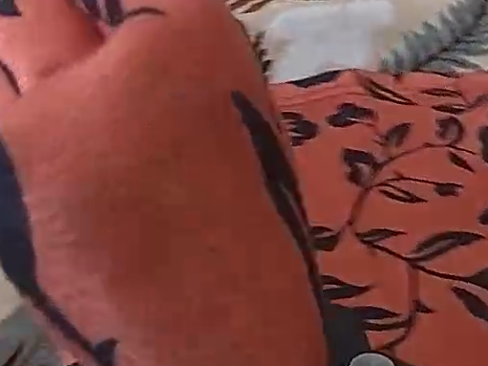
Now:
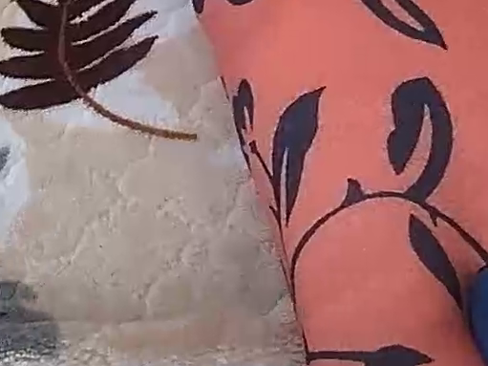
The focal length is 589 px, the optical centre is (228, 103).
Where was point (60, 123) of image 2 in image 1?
hidden
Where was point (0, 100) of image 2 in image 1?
hidden
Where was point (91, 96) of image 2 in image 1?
hidden
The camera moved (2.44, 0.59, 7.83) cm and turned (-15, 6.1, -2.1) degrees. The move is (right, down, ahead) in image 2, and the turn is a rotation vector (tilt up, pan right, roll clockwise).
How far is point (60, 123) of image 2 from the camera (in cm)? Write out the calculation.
Match in image 1: hidden, so can't triangulate
Estimated depth ≈ 18.9 cm
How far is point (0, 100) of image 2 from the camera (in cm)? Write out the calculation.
Match in image 1: hidden, so can't triangulate
Estimated depth ≈ 19.5 cm
